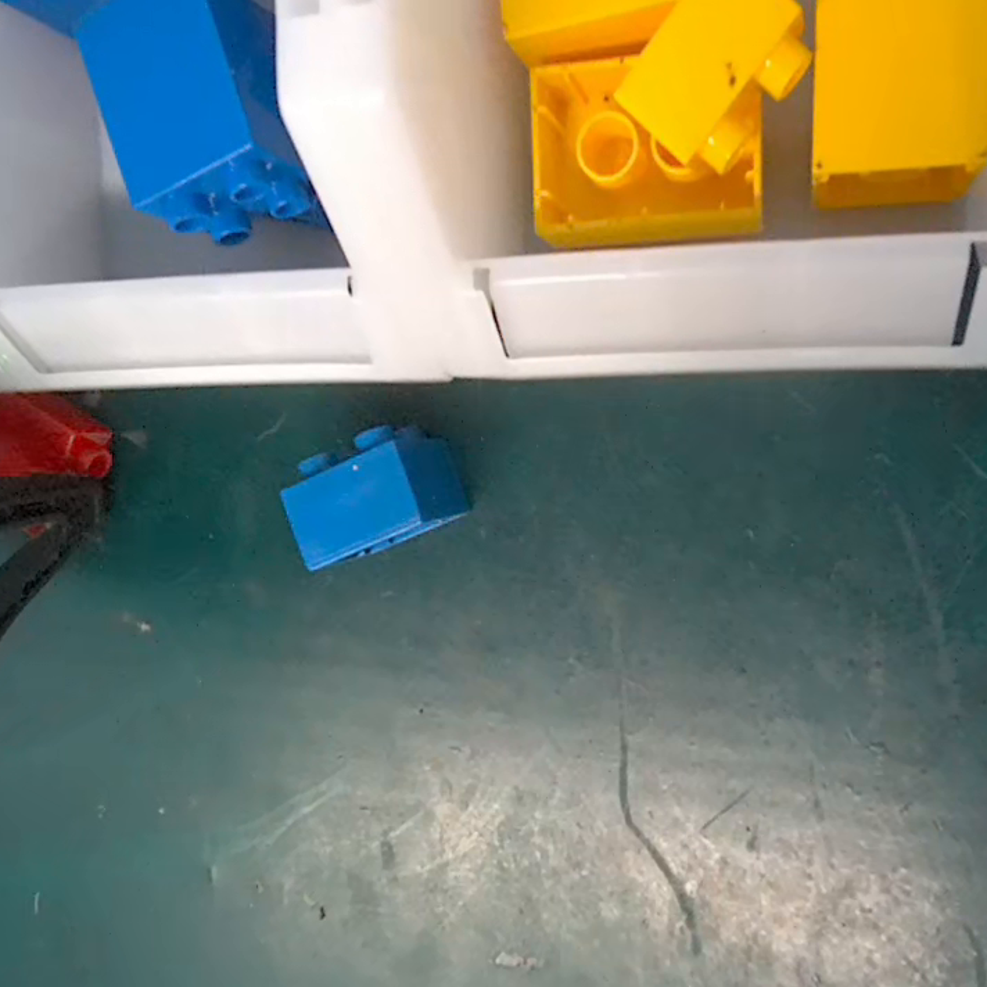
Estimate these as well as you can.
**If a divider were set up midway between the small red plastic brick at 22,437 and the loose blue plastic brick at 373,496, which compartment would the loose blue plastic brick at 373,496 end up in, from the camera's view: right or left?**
Right.

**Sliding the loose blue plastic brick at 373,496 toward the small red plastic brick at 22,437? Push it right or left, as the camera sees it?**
Left.

